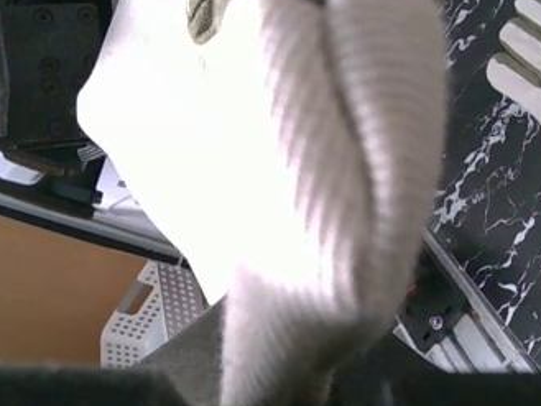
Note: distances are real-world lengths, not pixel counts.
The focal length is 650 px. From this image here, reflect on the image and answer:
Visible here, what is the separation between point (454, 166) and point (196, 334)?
626 millimetres

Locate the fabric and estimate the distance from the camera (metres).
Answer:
(318, 97), 0.051 metres

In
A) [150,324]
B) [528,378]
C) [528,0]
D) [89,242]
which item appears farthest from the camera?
[150,324]

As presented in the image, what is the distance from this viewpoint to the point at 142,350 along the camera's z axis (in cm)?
115.4

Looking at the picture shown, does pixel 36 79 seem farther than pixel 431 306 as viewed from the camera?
No

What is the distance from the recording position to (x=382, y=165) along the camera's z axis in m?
0.052

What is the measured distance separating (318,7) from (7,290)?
1.077 meters

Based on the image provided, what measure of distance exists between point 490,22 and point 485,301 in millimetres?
316

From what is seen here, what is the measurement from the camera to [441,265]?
65.1 cm

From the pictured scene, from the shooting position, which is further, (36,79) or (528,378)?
(36,79)

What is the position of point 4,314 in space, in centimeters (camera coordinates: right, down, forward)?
(-42.8, 17.9, 106.5)

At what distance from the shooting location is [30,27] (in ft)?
0.741

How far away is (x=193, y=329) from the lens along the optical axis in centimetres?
9.4

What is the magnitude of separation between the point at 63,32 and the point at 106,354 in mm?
983

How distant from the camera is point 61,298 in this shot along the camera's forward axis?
3.547ft

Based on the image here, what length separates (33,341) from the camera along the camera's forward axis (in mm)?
1123

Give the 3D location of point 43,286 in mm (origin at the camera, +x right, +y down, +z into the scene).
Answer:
(-361, 133, 1052)

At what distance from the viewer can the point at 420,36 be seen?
0.174 ft
